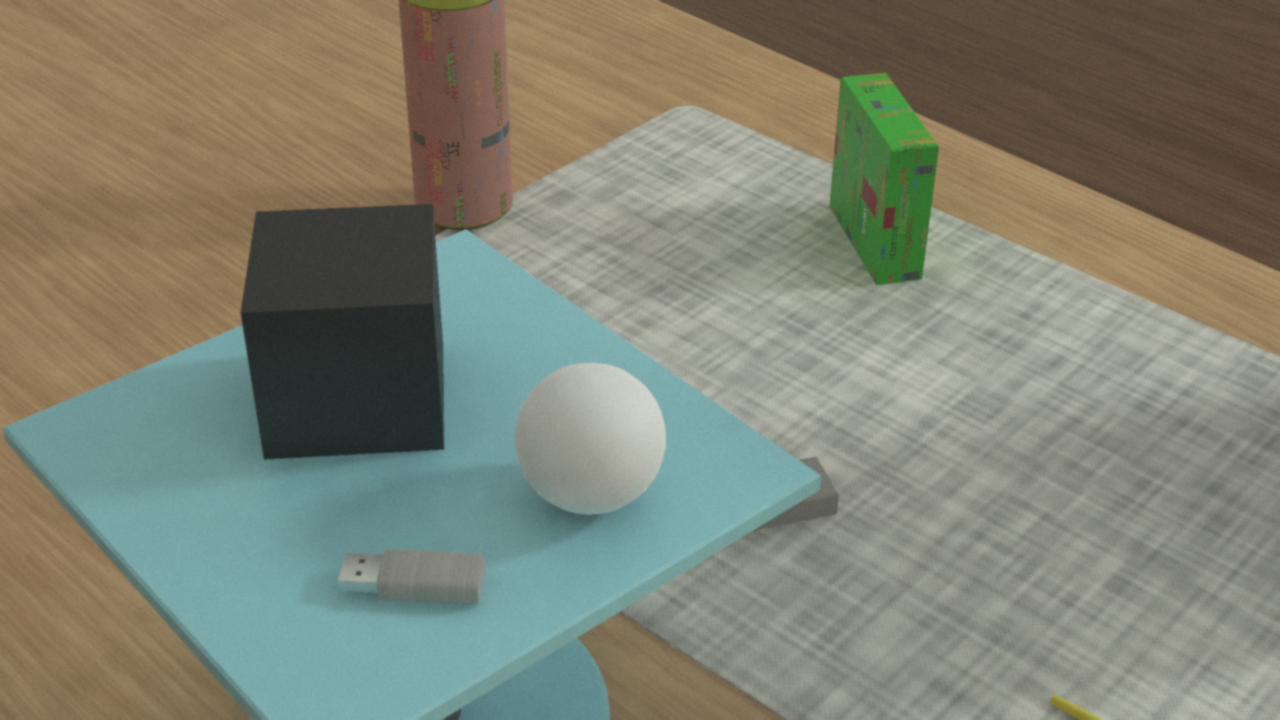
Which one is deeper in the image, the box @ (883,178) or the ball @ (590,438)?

The box

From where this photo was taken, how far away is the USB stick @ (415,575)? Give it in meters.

0.506 metres

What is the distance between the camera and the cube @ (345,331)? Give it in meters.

0.533 metres

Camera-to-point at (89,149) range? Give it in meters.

0.988 metres

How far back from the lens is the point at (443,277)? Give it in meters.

0.646 metres

